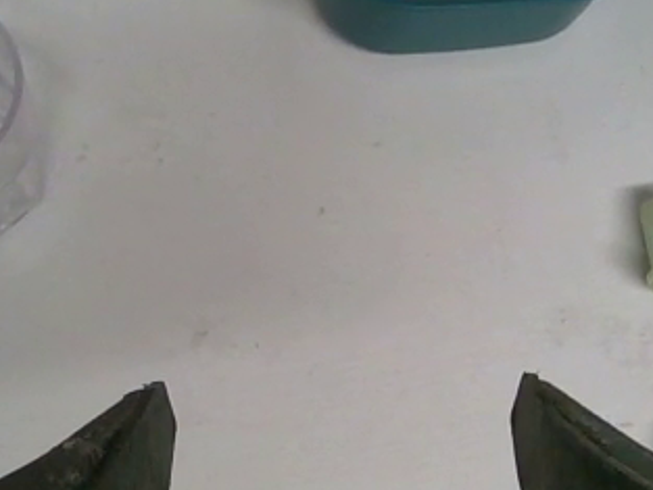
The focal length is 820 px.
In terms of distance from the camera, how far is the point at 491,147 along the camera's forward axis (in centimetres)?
41.3

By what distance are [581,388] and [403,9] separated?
191mm

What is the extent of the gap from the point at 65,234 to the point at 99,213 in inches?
0.72

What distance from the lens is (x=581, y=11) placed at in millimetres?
402

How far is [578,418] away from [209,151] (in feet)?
0.987

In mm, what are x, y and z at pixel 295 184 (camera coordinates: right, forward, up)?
(-16, 396, 29)

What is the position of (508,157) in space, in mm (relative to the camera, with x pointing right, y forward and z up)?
(90, 412, 43)

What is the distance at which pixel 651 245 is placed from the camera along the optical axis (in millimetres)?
390

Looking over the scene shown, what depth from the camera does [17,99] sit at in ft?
0.985

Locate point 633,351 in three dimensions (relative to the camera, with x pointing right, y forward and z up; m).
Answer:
(0.145, 0.391, -0.051)

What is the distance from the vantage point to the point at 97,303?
1.213 feet

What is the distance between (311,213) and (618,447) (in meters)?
0.291

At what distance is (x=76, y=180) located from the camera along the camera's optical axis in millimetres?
385

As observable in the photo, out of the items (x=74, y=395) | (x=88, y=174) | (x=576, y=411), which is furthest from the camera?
(x=88, y=174)

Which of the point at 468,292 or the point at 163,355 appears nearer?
the point at 163,355

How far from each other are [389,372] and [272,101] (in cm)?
14.5

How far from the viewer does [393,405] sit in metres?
0.371

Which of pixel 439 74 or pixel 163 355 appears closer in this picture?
pixel 163 355

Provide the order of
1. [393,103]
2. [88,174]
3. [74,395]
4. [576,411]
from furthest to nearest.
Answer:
[393,103] > [88,174] > [74,395] > [576,411]

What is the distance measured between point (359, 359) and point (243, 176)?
0.104 meters

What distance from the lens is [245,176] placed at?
39.5 centimetres

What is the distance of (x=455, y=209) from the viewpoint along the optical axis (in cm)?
40.2

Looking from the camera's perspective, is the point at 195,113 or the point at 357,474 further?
the point at 195,113
